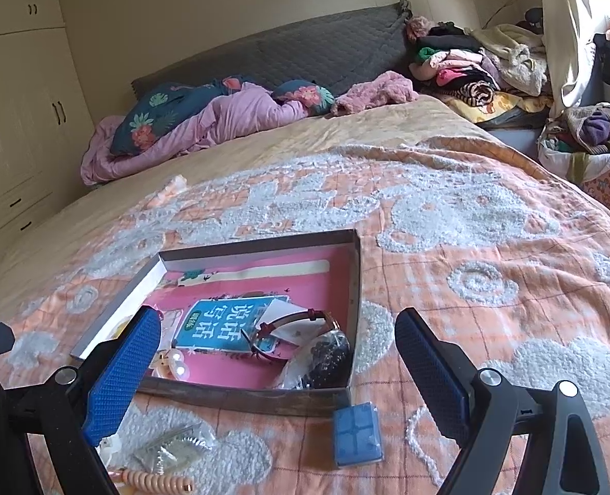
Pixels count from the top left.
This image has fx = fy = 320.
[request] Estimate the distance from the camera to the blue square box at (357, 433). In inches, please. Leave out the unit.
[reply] 7.3
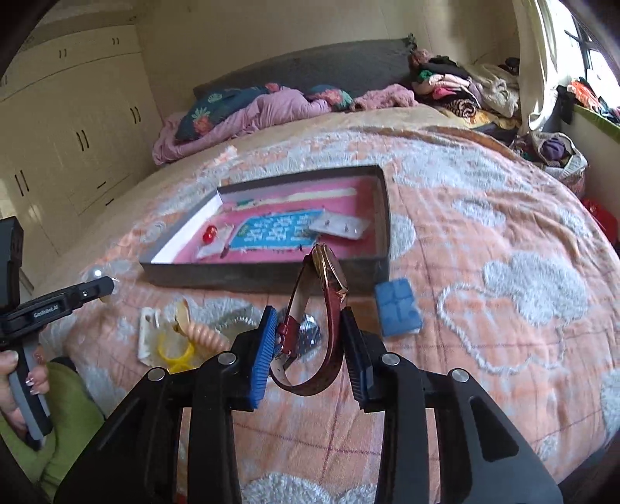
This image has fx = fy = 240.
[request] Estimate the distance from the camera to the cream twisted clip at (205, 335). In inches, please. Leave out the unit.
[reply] 6.7
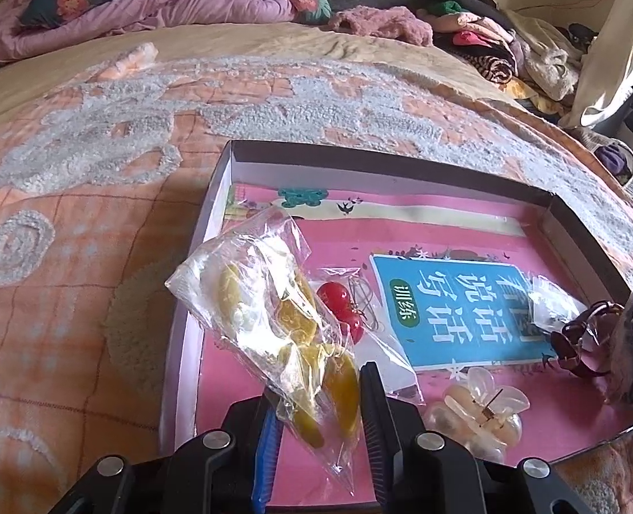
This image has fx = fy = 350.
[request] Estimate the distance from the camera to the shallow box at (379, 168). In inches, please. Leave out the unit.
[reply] 10.4
